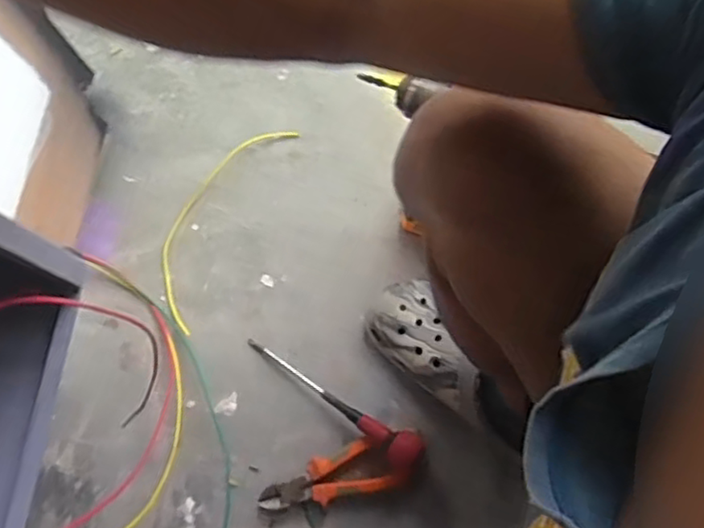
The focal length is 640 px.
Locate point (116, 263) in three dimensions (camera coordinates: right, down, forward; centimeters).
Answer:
(-27.8, -0.1, 74.9)

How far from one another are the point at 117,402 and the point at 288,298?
0.225 metres

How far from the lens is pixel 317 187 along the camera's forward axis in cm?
79.5

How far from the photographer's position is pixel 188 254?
75.6 cm

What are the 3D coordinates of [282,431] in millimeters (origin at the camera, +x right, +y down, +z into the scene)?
(-77, 184, 708)

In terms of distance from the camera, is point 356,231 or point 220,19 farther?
point 356,231

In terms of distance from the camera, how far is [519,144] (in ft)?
1.142

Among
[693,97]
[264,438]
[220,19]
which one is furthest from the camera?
[264,438]

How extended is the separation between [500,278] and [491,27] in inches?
5.84

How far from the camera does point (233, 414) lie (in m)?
0.706

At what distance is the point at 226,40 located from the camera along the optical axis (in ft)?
1.027

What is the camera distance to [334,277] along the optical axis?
0.769 metres

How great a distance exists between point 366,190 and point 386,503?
0.363 metres

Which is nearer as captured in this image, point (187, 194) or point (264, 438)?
point (264, 438)

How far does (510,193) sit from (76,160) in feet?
1.837

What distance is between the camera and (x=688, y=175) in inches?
8.92

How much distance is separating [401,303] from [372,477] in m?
0.186

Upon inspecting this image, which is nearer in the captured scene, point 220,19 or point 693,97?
point 693,97

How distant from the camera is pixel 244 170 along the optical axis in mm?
792

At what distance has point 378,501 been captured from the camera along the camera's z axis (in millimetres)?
681

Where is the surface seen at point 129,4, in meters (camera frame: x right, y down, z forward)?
(-0.104, -0.121, 0.297)

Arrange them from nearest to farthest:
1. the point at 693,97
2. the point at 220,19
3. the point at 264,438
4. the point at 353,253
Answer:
1. the point at 693,97
2. the point at 220,19
3. the point at 264,438
4. the point at 353,253

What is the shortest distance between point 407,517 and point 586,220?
0.445m
